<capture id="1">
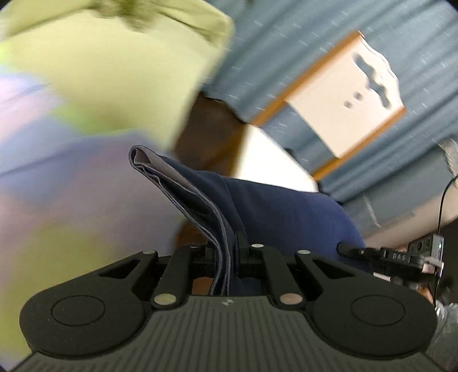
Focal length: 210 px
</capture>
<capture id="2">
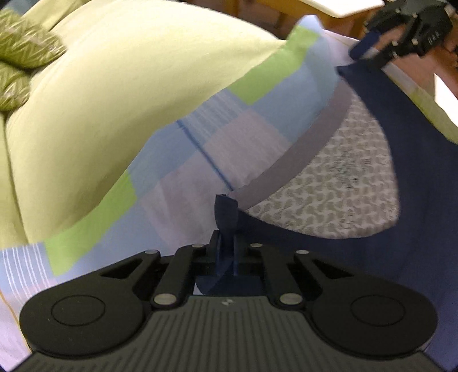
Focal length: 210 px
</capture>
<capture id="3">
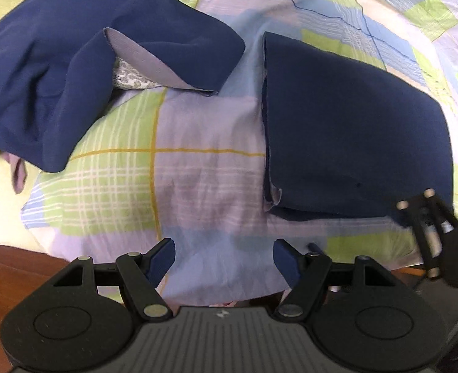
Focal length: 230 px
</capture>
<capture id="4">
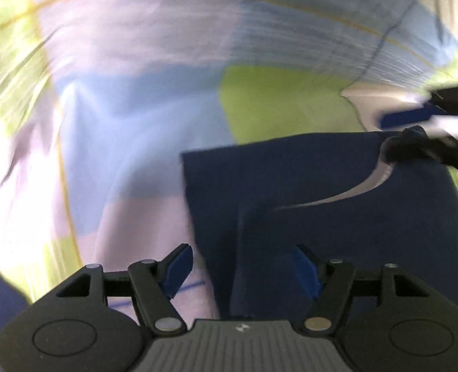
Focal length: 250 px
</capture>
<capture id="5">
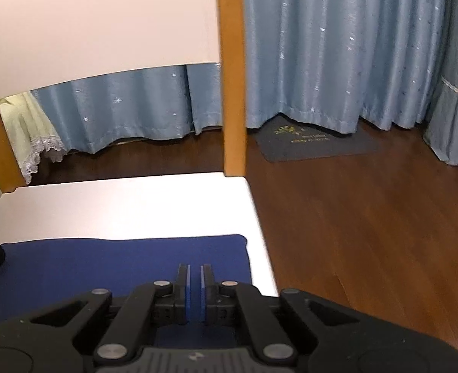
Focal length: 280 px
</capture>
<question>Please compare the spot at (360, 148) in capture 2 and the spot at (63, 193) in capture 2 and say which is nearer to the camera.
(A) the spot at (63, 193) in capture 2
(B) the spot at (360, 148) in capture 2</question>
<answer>B</answer>
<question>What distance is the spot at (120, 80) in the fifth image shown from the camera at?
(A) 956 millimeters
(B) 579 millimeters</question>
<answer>A</answer>
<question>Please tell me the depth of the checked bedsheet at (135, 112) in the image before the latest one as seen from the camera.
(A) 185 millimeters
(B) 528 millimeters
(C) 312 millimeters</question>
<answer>A</answer>
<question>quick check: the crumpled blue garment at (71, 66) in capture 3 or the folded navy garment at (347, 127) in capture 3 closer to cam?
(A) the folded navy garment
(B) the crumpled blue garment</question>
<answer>B</answer>
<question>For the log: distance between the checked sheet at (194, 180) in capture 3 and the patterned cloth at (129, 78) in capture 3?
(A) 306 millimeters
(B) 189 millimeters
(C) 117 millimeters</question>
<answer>C</answer>
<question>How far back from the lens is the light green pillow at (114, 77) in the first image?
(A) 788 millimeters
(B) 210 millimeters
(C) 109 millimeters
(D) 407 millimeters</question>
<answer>D</answer>
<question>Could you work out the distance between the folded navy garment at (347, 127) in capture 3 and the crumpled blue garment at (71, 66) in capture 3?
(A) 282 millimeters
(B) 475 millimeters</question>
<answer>A</answer>
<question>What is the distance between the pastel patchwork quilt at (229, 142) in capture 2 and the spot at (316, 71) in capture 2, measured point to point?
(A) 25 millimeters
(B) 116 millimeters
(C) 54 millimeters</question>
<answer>B</answer>
